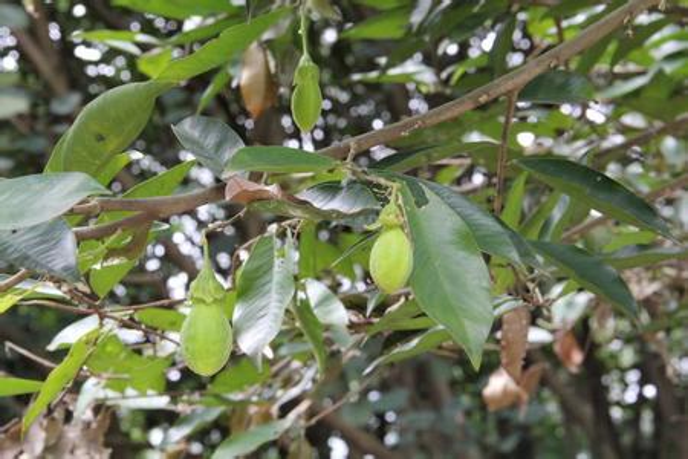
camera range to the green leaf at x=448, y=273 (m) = 0.98
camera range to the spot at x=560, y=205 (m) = 1.39
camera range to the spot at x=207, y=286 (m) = 1.03
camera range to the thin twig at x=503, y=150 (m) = 1.22
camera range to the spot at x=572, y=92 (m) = 1.35
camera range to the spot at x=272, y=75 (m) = 1.60
